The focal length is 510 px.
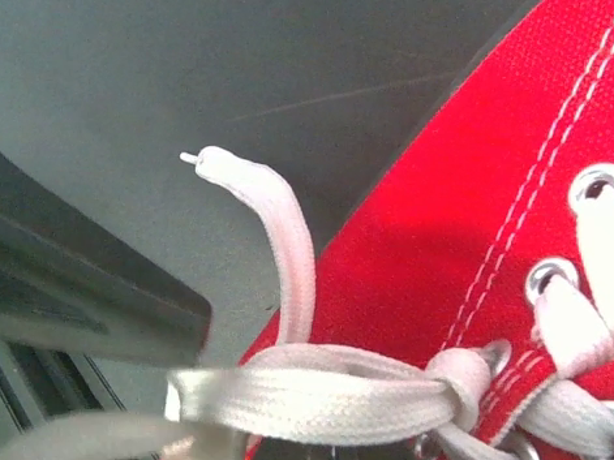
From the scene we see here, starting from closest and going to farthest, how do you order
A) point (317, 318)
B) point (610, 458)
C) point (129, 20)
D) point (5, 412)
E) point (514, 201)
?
point (610, 458) → point (514, 201) → point (317, 318) → point (129, 20) → point (5, 412)

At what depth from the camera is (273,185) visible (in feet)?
0.373

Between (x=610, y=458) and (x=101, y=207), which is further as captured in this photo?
(x=101, y=207)

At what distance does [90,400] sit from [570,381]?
189mm

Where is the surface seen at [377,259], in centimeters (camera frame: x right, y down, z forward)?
(1.4, 0.6, 10.2)

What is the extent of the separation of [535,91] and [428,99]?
0.044m

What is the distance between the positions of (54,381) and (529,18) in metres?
0.223

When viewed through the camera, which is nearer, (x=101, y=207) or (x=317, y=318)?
(x=317, y=318)

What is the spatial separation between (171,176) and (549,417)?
0.481 feet

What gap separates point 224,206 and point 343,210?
0.044m

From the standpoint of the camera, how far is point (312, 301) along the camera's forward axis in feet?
0.329

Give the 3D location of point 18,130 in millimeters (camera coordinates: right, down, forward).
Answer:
(-137, -47, 243)

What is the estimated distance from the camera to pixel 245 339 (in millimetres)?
160

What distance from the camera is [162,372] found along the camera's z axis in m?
0.181

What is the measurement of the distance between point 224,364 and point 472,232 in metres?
0.101

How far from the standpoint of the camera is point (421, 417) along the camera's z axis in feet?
0.216

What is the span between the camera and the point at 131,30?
0.648 feet

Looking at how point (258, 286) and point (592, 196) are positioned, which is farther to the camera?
point (258, 286)

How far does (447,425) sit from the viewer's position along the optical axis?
0.232ft

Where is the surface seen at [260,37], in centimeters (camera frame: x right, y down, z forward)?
(-1.5, -6.1, 16.0)

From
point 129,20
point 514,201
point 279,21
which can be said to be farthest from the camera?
point 129,20

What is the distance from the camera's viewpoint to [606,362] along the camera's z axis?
0.067 m

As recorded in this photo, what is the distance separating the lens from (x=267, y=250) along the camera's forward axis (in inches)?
6.13
